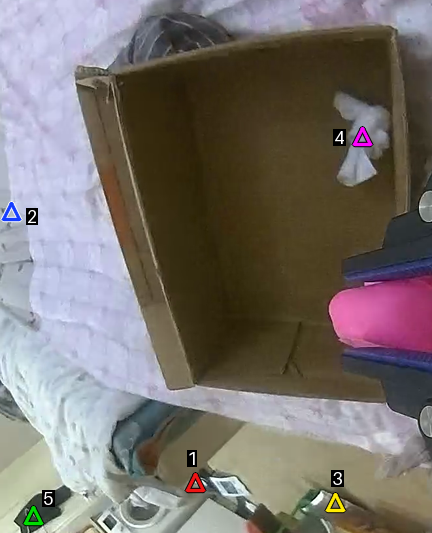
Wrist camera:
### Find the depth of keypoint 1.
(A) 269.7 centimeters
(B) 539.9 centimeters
(A) 269.7 centimeters

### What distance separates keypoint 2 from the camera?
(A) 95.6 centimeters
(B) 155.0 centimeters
(A) 95.6 centimeters

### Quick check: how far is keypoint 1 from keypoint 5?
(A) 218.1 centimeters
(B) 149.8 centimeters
(B) 149.8 centimeters

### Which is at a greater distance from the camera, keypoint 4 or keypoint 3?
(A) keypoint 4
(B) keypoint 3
(B) keypoint 3

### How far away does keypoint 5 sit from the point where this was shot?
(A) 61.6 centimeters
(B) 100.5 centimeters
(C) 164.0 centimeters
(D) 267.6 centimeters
(D) 267.6 centimeters

